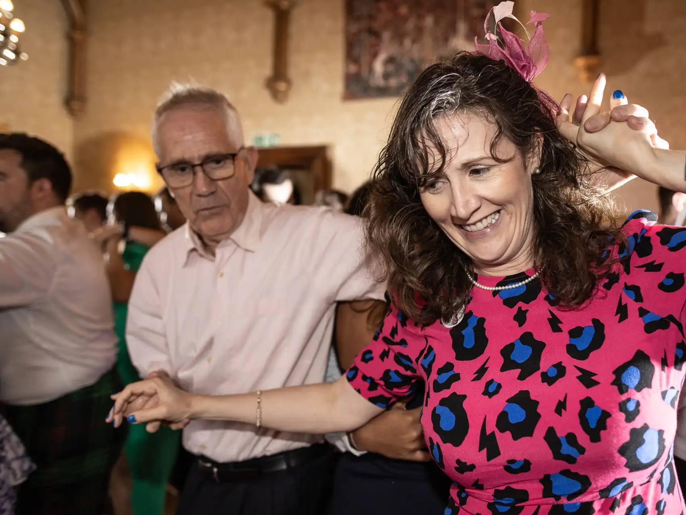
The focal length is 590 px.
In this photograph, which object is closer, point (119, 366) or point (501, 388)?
point (501, 388)

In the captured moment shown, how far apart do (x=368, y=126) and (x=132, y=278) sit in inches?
197

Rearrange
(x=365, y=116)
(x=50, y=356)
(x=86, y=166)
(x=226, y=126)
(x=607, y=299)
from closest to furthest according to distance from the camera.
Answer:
(x=607, y=299)
(x=226, y=126)
(x=50, y=356)
(x=365, y=116)
(x=86, y=166)

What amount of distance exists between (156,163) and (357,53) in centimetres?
651

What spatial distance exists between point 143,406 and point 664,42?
7.01 meters

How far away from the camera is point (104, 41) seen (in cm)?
972

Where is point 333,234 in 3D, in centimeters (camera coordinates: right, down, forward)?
(-3, -7, 189)

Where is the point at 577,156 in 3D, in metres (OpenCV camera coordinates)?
(0.51, -0.22, 1.27)

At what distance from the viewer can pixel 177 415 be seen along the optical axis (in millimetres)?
1586

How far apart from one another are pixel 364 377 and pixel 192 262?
869mm

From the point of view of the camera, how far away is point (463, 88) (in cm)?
120

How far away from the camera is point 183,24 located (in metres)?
9.09

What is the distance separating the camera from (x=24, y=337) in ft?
8.23

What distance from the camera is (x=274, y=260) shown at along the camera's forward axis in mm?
1937

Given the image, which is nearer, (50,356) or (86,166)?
(50,356)

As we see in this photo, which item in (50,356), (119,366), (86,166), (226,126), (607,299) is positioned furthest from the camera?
(86,166)

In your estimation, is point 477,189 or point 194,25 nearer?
point 477,189

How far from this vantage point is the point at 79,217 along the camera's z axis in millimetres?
4625

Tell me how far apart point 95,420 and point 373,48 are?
646 cm

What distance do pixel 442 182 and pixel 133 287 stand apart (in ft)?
4.45

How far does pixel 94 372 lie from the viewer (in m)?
2.70

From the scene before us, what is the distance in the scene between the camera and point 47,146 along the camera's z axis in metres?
2.80

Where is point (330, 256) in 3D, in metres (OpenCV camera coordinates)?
(-0.04, 0.00, 1.86)
